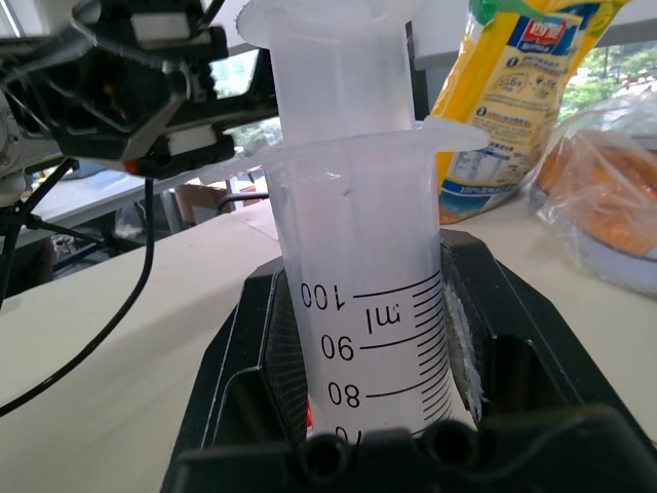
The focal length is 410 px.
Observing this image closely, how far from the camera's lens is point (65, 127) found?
0.417 feet

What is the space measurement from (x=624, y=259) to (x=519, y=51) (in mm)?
182

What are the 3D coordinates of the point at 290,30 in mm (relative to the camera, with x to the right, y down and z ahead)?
(-6, -40, 75)

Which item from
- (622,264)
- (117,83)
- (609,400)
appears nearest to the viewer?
(609,400)

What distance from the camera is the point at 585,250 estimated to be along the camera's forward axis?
30.6 centimetres

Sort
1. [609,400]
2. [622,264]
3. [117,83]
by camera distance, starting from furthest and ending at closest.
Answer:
1. [622,264]
2. [117,83]
3. [609,400]

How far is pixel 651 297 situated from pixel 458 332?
278mm

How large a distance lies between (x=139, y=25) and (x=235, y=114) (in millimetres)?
47

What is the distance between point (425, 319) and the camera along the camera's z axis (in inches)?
3.18

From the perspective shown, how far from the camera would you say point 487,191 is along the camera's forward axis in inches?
16.08

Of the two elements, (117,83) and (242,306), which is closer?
(242,306)

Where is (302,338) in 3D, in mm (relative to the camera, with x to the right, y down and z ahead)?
(-4, 19, 82)

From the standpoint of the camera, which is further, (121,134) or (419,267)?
(121,134)

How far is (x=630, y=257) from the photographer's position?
0.901 feet

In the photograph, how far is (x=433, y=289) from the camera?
80 millimetres

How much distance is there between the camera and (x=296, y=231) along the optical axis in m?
0.079

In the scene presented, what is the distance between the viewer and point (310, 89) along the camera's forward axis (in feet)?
0.255

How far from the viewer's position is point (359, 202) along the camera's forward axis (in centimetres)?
7.3

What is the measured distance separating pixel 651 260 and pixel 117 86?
0.317m

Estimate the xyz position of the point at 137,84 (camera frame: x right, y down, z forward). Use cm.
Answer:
(-5.2, -4.5, 11.3)

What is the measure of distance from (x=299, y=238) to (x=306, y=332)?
0.019 meters

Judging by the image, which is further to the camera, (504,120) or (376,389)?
(504,120)
